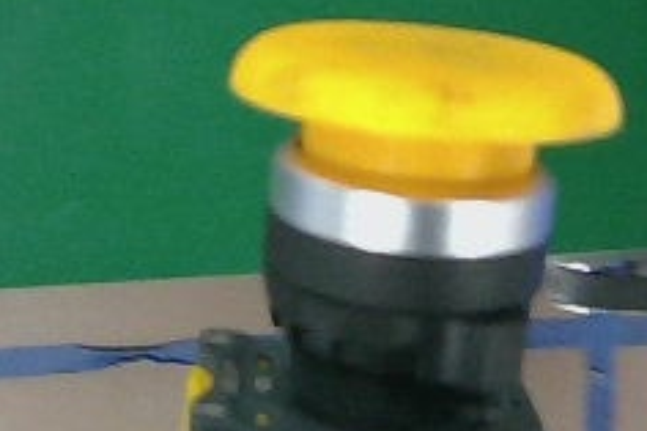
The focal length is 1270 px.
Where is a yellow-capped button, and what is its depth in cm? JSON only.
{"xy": [407, 108], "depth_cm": 13.3}
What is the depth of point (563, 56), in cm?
14.4
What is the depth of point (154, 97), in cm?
30.8
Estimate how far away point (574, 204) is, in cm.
31.4
